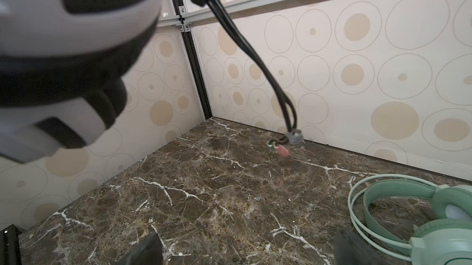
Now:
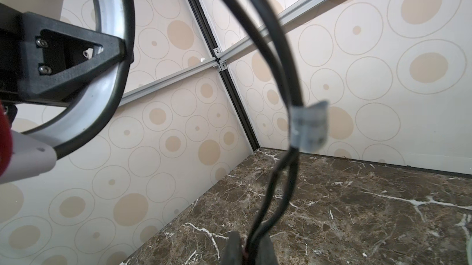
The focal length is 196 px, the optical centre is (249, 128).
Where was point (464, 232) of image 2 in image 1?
[350, 186]
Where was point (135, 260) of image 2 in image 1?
[74, 209]
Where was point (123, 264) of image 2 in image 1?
[58, 214]
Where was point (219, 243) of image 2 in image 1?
[172, 193]
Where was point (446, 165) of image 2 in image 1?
[349, 146]
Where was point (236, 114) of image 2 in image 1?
[193, 80]
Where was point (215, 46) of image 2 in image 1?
[180, 4]
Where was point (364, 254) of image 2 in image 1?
[289, 199]
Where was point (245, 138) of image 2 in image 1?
[199, 105]
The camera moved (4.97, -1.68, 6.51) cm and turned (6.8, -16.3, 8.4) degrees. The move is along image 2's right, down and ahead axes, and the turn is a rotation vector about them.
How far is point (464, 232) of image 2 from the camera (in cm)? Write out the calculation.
Match in image 1: (350, 186)
Lens distortion: small, but non-square pixels can throw off triangulation
Estimated depth ≈ 31.0 cm
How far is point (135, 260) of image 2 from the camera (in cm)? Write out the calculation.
Match in image 1: (74, 209)
Lens distortion: small, but non-square pixels can throw off triangulation
Estimated depth ≈ 58.6 cm
